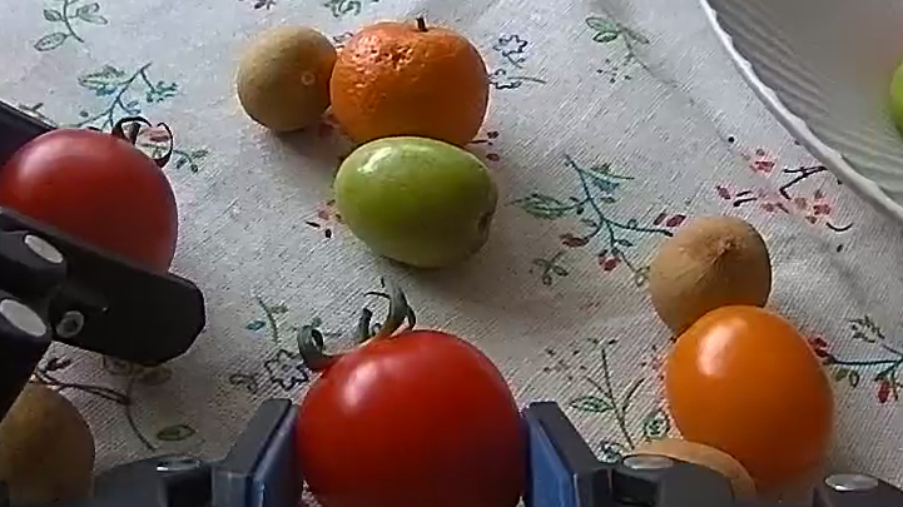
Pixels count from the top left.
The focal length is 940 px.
If the green fruit seen at (x=420, y=200) were stacked directly on top of the large tomato seen at (x=87, y=184), which way would the green fruit seen at (x=420, y=200) have to shift sideways in the image: left or right?
Answer: left
If the green fruit seen at (x=420, y=200) had been mistakenly moved to exactly where the large tomato seen at (x=87, y=184) is, which way would it need to go back in the image, left or right?
Answer: right
